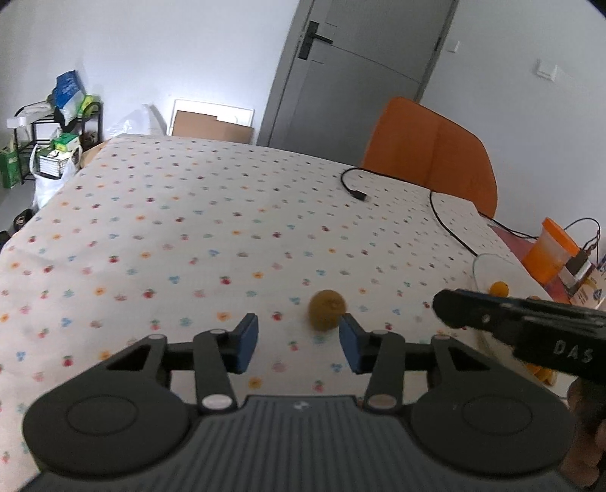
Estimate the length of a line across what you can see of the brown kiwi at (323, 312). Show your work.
True size ≈ 3.1 cm
Edges: (312, 329), (336, 292)
Size in pixels = √((336 − 312)² + (329 − 292)²) = 44 px
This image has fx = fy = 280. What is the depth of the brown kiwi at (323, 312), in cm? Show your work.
Distance = focal length × true size ÷ size in pixels = 280 × 3.1 ÷ 44 = 19.7 cm
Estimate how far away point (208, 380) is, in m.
0.069
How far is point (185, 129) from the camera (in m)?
1.366
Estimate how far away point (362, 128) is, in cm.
157.9
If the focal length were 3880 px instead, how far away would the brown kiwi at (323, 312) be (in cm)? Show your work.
Distance = focal length × true size ÷ size in pixels = 3880 × 3.1 ÷ 44 = 273.4 cm
